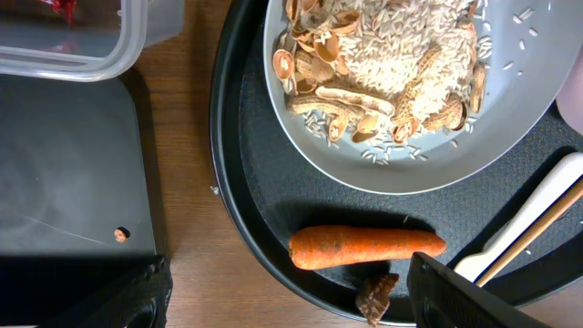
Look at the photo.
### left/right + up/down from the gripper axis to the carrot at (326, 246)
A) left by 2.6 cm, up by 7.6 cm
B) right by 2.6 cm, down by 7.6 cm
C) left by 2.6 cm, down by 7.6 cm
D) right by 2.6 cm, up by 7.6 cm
B

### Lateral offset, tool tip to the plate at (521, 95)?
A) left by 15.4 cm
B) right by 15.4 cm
B

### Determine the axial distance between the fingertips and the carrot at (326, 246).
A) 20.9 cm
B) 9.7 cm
B

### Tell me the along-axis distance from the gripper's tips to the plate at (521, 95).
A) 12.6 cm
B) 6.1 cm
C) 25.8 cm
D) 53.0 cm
A

